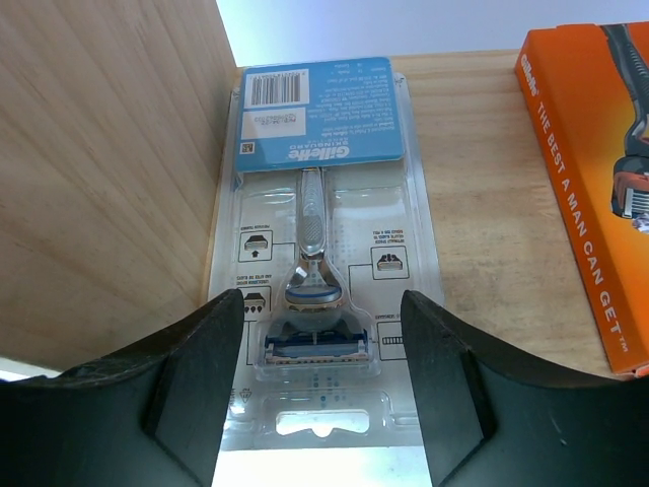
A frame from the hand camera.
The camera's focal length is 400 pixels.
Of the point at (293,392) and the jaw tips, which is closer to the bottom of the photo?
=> the point at (293,392)
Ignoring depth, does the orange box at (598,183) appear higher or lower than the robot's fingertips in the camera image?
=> higher
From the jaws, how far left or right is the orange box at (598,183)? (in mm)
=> 120 mm right
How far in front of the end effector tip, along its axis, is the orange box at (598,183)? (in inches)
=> roughly 1.8 in
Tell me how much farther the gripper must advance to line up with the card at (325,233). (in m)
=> roughly 0.039 m
